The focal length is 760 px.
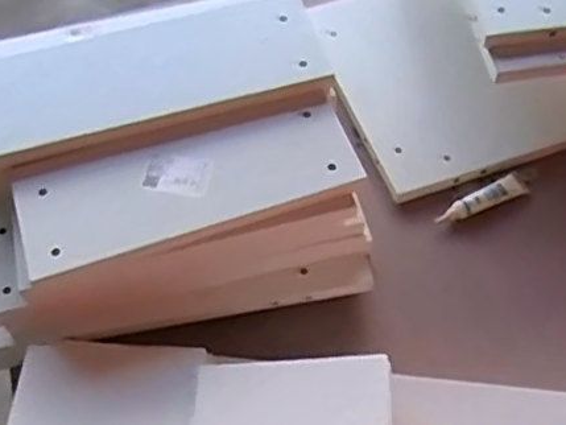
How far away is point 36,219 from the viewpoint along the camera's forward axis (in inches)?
25.68

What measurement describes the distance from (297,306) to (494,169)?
0.28 meters

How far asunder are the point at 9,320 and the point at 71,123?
0.637 feet

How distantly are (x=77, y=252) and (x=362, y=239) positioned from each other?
0.866 ft

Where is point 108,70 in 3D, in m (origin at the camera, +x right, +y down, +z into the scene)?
(-0.169, -0.137, 0.736)

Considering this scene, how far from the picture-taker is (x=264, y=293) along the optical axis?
0.74 metres

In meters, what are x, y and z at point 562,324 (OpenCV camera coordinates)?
(0.293, 0.117, 0.792)

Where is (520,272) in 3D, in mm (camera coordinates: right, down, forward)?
(253, 64, 808)

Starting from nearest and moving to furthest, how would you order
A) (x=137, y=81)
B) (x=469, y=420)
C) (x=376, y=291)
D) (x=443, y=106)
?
(x=469, y=420), (x=137, y=81), (x=376, y=291), (x=443, y=106)

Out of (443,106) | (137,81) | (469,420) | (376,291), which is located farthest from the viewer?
(443,106)

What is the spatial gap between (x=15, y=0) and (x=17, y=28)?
0.11 metres

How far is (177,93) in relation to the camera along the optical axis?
2.431 ft

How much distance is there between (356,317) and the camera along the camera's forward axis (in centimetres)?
76.4

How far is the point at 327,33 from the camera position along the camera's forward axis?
0.96m

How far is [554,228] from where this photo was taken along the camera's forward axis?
2.711 ft

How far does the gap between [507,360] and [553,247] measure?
135 millimetres

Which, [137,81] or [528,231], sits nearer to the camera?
[137,81]

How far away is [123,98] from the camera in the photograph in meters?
0.74

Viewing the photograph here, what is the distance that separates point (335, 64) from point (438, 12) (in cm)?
14.2

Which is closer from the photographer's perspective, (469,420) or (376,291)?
(469,420)

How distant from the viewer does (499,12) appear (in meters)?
0.79

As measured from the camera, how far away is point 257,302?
0.74 m

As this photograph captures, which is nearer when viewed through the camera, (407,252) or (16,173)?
(16,173)
